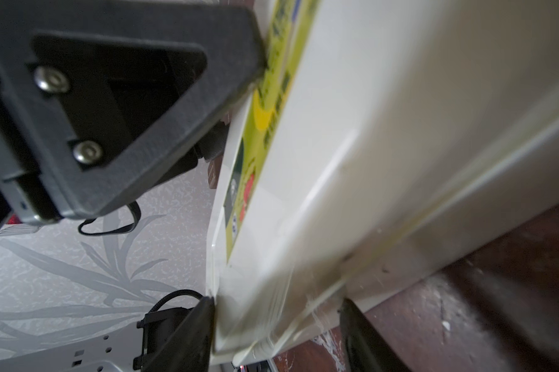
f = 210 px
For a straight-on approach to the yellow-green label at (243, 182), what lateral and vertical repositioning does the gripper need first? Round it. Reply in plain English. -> The move is 1 cm to the left and 6 cm up.
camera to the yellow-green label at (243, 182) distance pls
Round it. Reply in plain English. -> Maybe 7 cm.
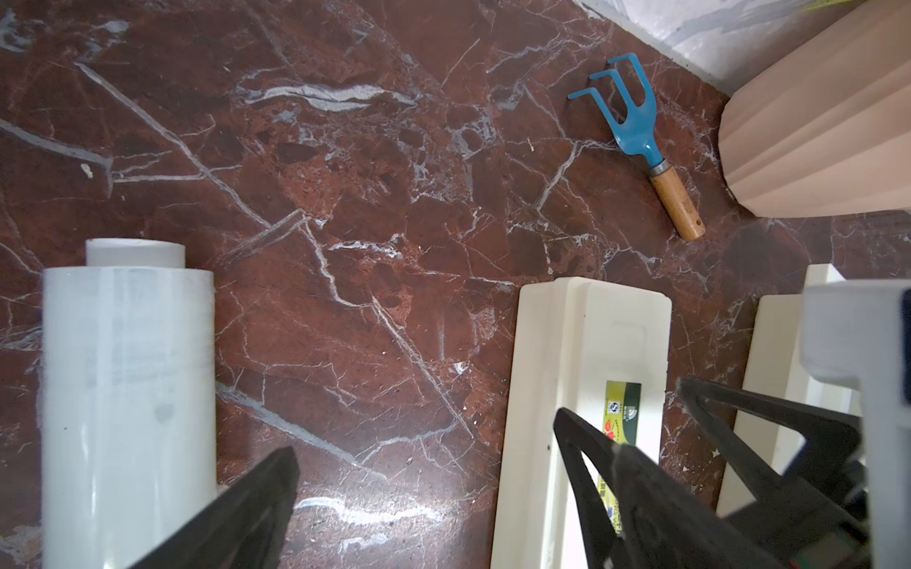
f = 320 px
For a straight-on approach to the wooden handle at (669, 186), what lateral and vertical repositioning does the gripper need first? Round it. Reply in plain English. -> The move is 22 cm to the right and 2 cm up.
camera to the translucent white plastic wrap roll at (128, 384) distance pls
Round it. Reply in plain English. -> Maybe 16 cm.
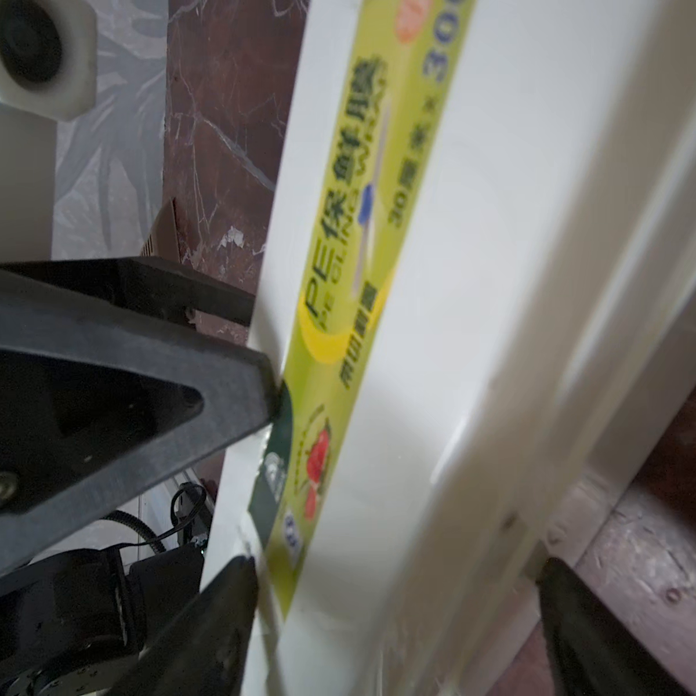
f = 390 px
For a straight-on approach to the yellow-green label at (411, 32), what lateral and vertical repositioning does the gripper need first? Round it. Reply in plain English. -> The move is 0 cm to the right and 10 cm up.
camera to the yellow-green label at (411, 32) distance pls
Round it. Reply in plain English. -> Maybe 5 cm.
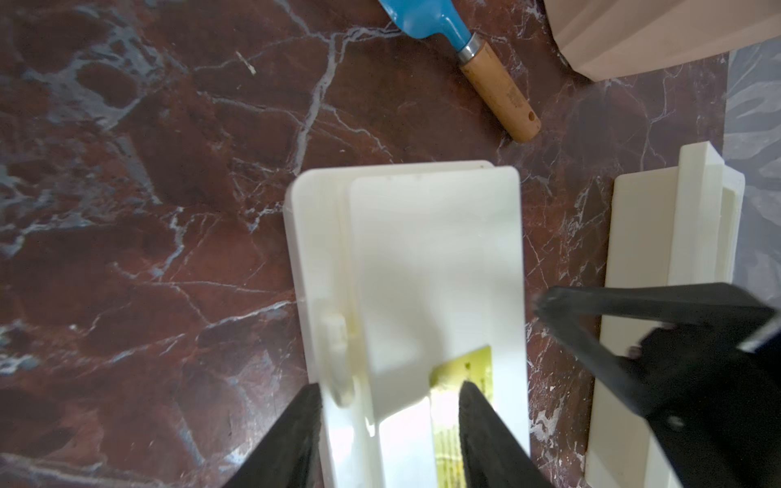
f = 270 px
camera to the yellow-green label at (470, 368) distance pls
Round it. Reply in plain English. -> Maybe 11 cm.
